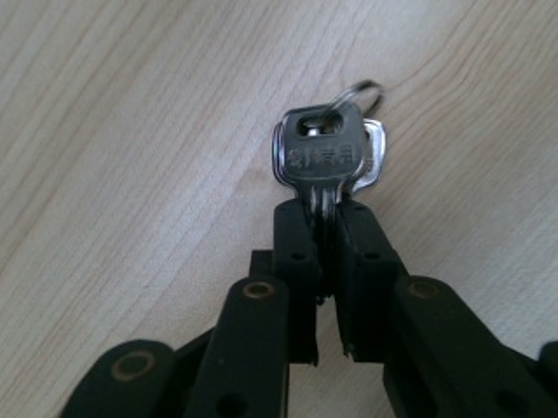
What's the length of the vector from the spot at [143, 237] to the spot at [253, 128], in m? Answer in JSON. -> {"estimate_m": 0.050}
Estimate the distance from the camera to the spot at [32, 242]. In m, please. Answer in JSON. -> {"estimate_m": 0.127}
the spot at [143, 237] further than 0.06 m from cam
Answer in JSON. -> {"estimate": true}
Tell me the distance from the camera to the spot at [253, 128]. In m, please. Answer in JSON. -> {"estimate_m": 0.114}
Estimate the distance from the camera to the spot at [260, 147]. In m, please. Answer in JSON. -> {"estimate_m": 0.114}
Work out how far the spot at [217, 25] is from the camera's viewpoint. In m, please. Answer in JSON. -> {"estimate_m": 0.112}
